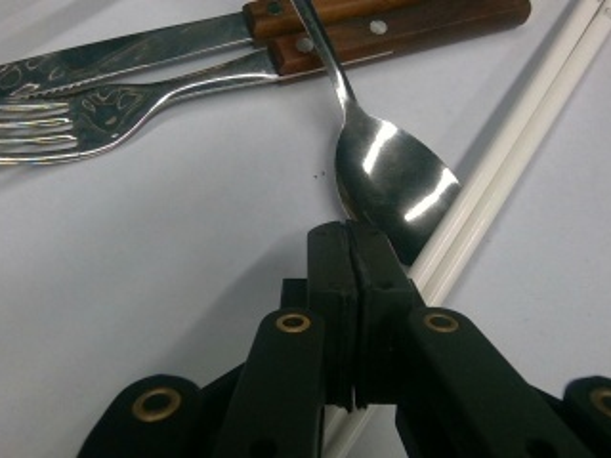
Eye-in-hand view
depth of the white chopsticks at x=512, y=151 - 5.2 in
depth of the steel spoon at x=392, y=180 - 4.3 in
depth of the spot at x=197, y=98 - 5.2 in
